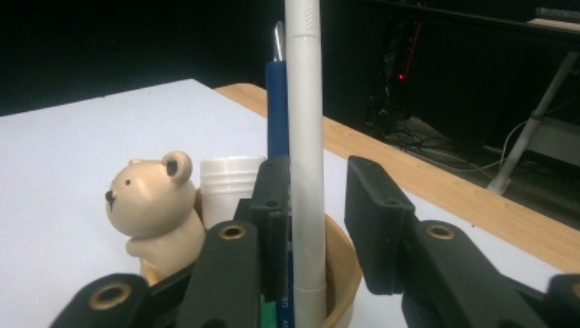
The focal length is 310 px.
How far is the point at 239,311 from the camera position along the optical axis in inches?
1.83

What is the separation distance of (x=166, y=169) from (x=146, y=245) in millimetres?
24

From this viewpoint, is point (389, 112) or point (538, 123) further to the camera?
point (389, 112)

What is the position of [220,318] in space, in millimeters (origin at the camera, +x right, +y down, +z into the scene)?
(-10, 22, 45)

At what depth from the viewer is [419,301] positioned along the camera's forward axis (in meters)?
0.064

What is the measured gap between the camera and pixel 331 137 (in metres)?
0.377

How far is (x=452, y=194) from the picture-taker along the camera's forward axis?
0.304m

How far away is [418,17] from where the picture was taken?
897mm

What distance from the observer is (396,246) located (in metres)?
0.072

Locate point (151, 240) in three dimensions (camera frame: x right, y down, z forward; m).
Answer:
(-0.043, 0.024, 0.095)

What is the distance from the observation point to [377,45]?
132.0 centimetres

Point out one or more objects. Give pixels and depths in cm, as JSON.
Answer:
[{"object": "cup", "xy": [340, 278], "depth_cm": 9.8}]

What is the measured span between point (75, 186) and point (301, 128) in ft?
0.737

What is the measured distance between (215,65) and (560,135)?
4.527 feet

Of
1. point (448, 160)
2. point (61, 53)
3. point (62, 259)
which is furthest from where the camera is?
point (448, 160)

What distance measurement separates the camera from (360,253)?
8.4 cm

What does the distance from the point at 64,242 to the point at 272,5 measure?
125.8cm

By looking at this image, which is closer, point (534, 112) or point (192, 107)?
point (192, 107)
